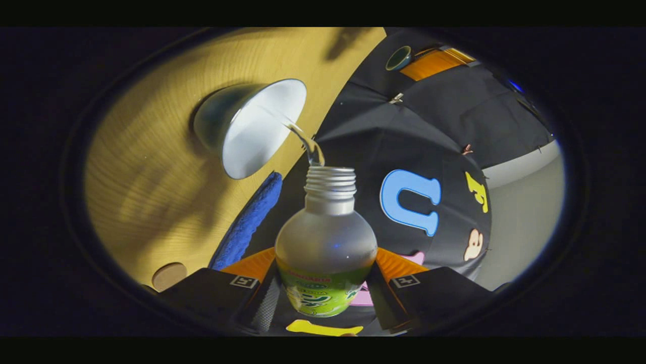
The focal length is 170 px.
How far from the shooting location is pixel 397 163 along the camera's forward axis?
0.551m

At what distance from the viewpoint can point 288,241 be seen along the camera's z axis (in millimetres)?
90

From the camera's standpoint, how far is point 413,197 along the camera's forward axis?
535mm

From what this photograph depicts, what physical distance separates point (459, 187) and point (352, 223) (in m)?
0.708

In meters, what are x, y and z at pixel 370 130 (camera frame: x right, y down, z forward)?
(0.176, -0.245, 0.559)

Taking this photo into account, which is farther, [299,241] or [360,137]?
[360,137]

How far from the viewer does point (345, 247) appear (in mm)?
84

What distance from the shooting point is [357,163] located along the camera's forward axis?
572mm

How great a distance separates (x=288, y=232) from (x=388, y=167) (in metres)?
0.541

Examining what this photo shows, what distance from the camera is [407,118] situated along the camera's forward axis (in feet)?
1.762

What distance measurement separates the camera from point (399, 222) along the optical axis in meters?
0.527

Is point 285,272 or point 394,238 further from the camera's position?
point 394,238

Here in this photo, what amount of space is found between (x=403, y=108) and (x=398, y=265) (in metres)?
0.657

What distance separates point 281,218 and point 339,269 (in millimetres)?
461

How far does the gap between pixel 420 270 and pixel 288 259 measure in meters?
0.089

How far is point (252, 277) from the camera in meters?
0.074

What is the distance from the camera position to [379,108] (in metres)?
0.539

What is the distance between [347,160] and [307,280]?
1.756 feet

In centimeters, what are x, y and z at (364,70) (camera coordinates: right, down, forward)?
(18.2, -60.2, 52.6)

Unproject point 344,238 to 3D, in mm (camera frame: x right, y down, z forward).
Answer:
(12, 33, 86)

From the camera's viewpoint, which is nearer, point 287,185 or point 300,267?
point 300,267
